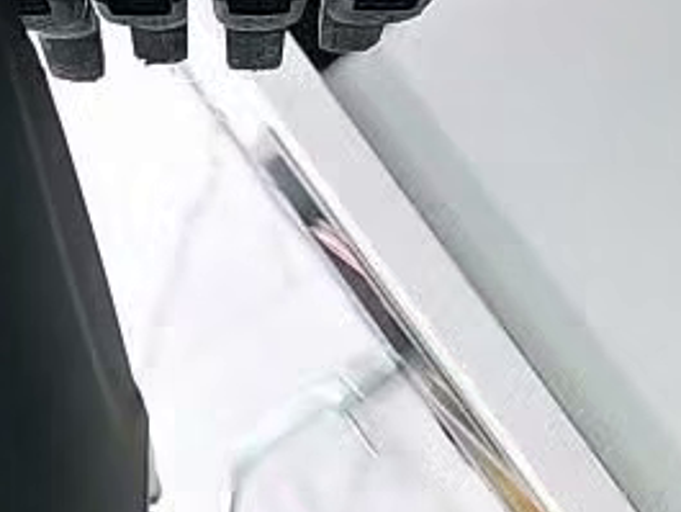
Could you check which is nearer to the camera, the point at (114, 328) or the point at (517, 158)?
Answer: point at (114, 328)
Could you check which is nearer to the camera, the point at (14, 37) or the point at (643, 338)?
Answer: point at (14, 37)
Could you check which is nearer to the camera, the point at (70, 286) or the point at (412, 155)?
Answer: point at (70, 286)
What's the camera depth reading for the point at (646, 147)? [m]
Answer: 0.546
What is the Euclidean distance between the point at (412, 155) and the point at (14, 37)? [m]
Answer: 0.475
Work out how far the point at (643, 338) is from the point at (646, 147). [m]
Answer: 0.122
